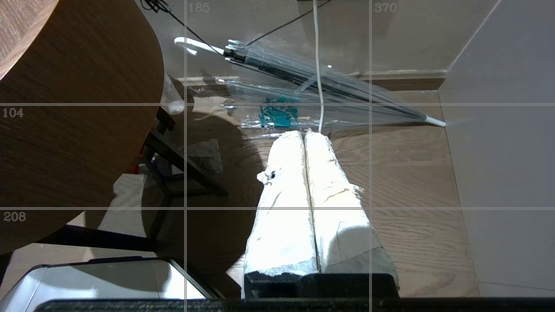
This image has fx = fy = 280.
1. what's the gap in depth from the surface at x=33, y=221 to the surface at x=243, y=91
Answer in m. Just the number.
0.444
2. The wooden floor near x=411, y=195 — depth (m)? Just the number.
0.736
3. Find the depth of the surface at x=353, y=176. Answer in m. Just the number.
0.762
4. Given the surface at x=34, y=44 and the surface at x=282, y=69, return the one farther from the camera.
surface at x=282, y=69
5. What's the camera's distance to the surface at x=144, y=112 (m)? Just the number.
0.316
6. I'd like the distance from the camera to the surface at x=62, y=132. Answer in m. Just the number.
0.233
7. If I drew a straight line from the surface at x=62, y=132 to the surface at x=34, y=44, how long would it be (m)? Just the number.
0.073
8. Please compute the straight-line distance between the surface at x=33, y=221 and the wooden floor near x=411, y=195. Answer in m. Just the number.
0.759
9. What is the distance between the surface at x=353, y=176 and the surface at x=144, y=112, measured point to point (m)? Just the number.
0.581
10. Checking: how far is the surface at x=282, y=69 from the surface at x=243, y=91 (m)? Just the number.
0.120
